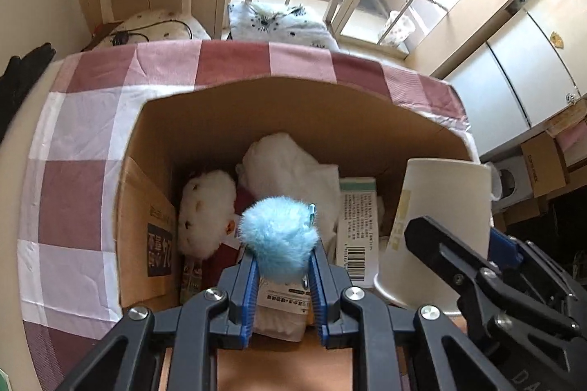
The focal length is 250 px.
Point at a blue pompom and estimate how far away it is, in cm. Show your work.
Position in the image: (275, 228)
Edge pixels: (262, 276), (291, 199)
Apparent span = sqrt((291 - 262)**2 + (276 - 199)**2) = 82 px
Physical span ~ 4.0 cm
Depth = focal length * physical span / apparent span = 250 * 4.0 / 82 = 12.2 cm
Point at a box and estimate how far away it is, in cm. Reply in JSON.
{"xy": [357, 237], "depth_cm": 17.3}
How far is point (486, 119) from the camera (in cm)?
98.2
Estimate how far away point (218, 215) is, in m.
0.17
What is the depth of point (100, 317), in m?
0.19
